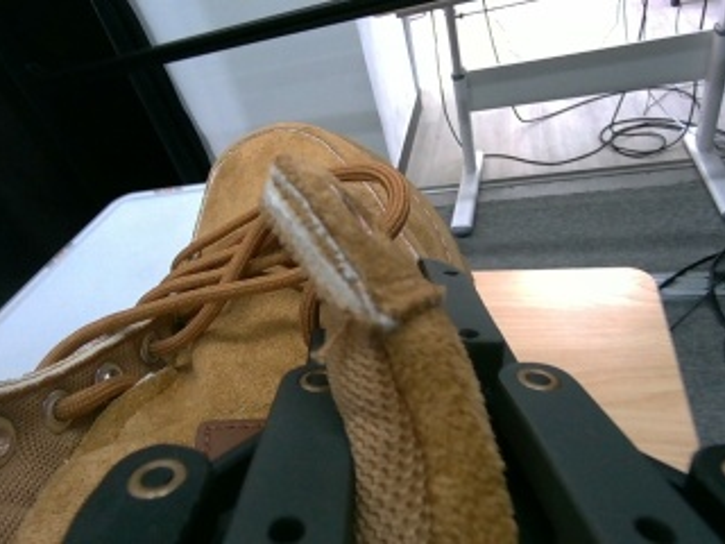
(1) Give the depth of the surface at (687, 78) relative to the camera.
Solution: Approximately 150 centimeters
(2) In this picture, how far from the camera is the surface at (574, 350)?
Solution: Approximately 44 centimeters
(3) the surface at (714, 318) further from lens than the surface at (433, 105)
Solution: No
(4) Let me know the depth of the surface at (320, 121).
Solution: Approximately 175 centimeters
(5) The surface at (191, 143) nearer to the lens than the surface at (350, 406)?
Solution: No
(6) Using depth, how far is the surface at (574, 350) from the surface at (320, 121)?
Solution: Approximately 149 centimeters
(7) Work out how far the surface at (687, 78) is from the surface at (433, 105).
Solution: Approximately 110 centimeters
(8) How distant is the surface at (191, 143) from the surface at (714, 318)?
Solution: Approximately 168 centimeters
